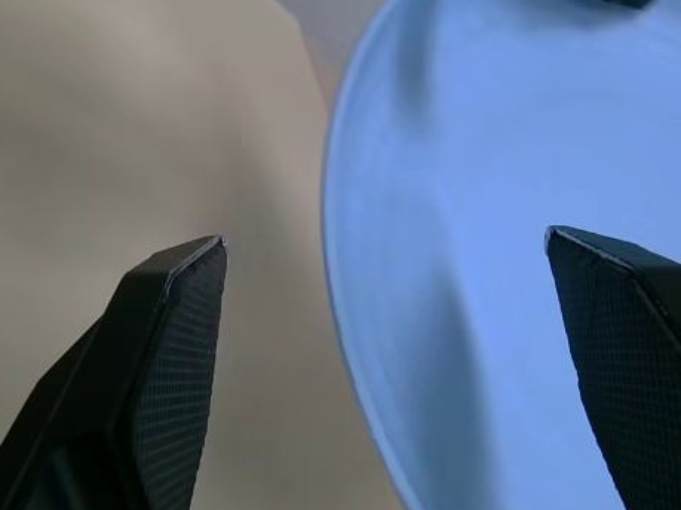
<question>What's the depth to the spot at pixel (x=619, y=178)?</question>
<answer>around 154 millimetres</answer>
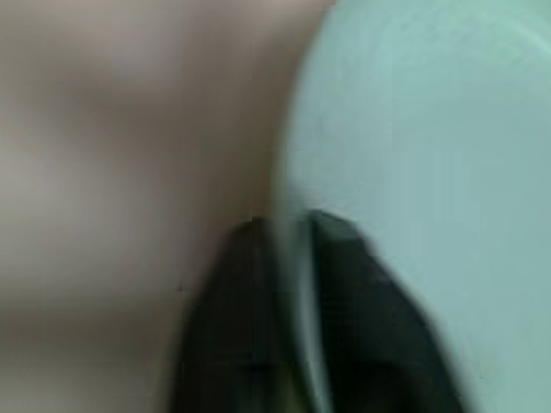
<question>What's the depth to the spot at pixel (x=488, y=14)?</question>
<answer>around 155 millimetres</answer>
